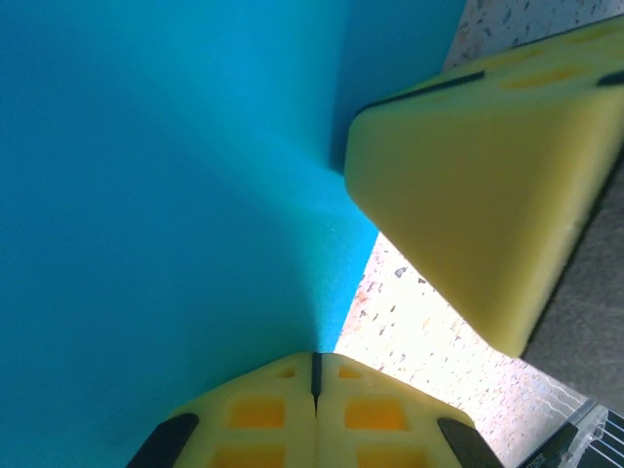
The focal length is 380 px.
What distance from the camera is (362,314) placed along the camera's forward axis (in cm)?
9.9

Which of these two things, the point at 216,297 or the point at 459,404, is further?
the point at 459,404

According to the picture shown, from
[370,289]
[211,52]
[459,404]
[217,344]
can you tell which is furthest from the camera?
[459,404]

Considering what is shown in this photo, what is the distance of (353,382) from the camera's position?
75 mm

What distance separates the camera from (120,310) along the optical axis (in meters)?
0.060

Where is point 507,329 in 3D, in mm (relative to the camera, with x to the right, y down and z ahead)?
(26, 13, 49)

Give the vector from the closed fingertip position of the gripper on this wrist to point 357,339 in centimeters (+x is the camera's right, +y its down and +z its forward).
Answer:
(1.1, -0.6, 0.9)

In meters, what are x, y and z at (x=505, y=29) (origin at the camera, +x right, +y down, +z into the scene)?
(0.045, -0.048, 0.088)

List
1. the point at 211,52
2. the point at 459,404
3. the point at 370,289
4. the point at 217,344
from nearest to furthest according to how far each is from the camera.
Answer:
the point at 211,52
the point at 217,344
the point at 370,289
the point at 459,404

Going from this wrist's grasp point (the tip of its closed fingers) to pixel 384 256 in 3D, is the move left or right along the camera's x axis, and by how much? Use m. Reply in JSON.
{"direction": "right", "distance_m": 0.017}

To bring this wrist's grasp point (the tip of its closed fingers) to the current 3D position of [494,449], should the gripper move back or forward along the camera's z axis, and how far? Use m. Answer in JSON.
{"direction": "forward", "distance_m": 0.157}

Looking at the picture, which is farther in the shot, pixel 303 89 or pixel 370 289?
pixel 370 289

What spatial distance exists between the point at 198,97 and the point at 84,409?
0.180 ft

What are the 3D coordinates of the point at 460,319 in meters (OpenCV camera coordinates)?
(0.054, 0.031, 0.136)

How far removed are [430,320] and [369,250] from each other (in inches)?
1.91

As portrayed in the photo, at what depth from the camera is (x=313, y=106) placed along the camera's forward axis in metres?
0.065

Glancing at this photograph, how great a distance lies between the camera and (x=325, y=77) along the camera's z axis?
0.064m

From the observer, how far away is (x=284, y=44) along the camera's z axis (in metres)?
0.058

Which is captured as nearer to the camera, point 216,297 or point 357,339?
point 216,297

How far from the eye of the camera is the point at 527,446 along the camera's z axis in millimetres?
315

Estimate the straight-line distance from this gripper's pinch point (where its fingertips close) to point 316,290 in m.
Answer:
0.023

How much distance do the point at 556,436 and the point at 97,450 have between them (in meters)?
0.449

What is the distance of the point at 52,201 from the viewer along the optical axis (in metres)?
0.048

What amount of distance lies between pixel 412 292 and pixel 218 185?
7.0cm

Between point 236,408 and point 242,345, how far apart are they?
0.54 inches

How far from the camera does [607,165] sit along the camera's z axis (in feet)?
0.122

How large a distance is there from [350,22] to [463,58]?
3.4 cm
